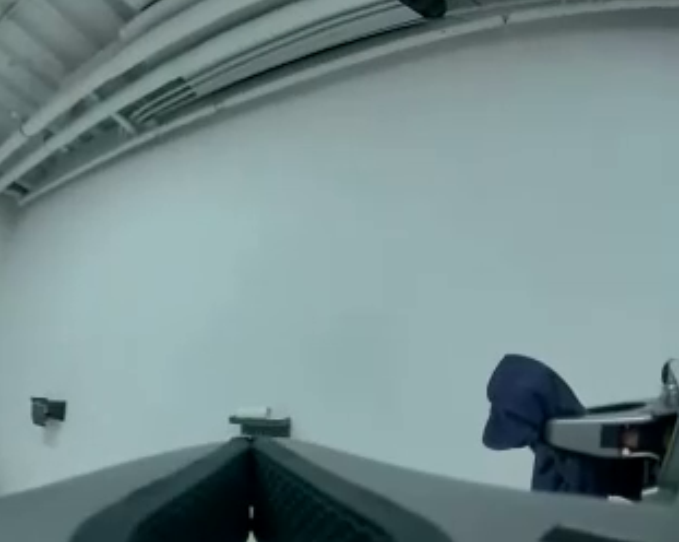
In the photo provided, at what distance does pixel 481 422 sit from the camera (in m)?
0.85

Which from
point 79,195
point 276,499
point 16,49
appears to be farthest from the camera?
point 79,195

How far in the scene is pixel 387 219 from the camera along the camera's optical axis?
43.52 inches

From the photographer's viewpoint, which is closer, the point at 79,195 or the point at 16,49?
the point at 16,49

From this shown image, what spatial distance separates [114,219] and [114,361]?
75.9 cm

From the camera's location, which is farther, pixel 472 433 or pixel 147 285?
pixel 147 285

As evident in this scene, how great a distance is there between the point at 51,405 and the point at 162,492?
5.569 feet

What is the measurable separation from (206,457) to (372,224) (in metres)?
1.05

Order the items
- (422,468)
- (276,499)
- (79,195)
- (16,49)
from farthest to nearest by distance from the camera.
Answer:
1. (79,195)
2. (16,49)
3. (422,468)
4. (276,499)

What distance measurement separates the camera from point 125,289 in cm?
124.8

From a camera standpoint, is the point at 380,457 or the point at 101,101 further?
the point at 101,101

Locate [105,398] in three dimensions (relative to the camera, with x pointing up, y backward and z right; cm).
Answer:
(-54.9, -108.3, -93.9)

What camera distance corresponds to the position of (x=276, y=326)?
105.7 centimetres

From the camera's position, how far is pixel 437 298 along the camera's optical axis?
98.9cm

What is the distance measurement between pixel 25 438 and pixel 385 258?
195.1 centimetres

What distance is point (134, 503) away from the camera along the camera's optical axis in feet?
0.18

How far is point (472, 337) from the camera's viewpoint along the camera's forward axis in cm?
93.3

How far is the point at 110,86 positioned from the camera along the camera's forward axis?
123.5cm

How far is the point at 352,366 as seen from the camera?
97.1cm

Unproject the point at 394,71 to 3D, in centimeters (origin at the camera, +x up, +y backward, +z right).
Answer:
(83.8, -131.9, 26.5)

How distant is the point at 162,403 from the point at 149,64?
1.48 meters

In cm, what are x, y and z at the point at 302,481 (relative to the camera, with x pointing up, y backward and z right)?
(-5.7, -8.0, -0.7)

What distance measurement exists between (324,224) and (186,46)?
998 millimetres
